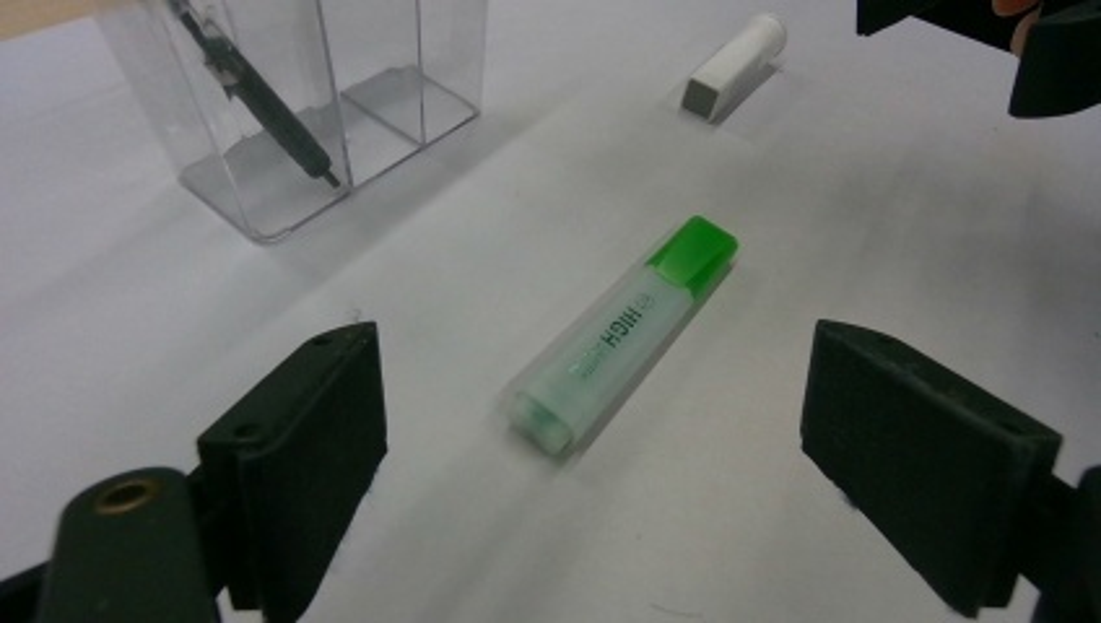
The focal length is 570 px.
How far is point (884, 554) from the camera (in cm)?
17.4
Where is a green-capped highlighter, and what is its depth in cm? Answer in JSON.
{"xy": [567, 393], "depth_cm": 17.6}
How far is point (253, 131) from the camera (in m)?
0.18
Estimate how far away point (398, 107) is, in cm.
22.7
